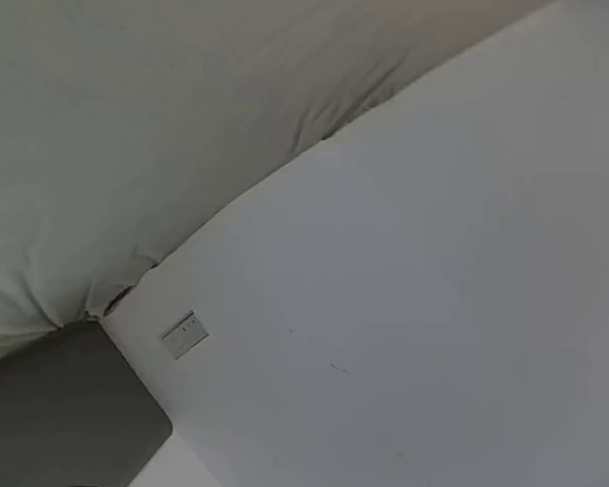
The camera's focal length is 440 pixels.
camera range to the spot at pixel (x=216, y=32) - 0.512 m
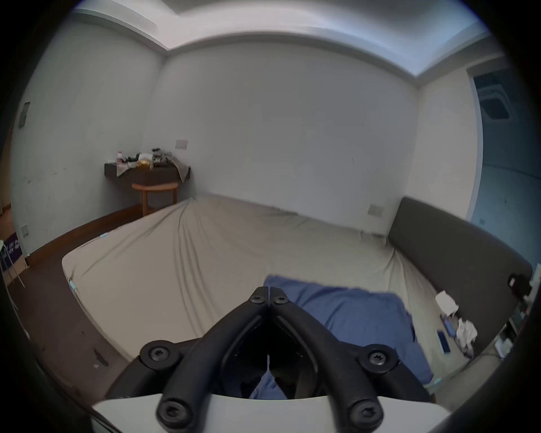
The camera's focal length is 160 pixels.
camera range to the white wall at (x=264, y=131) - 1.365 m
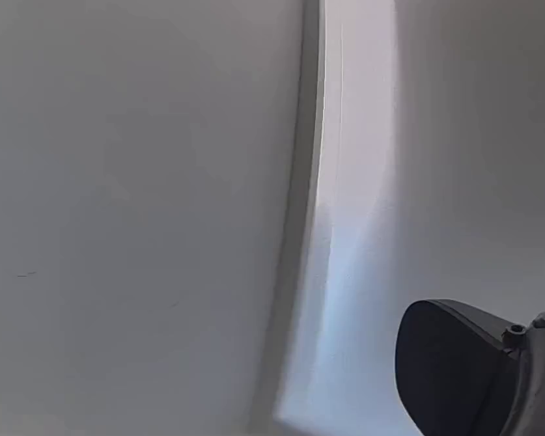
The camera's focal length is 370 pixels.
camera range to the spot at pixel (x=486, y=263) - 1.569 m
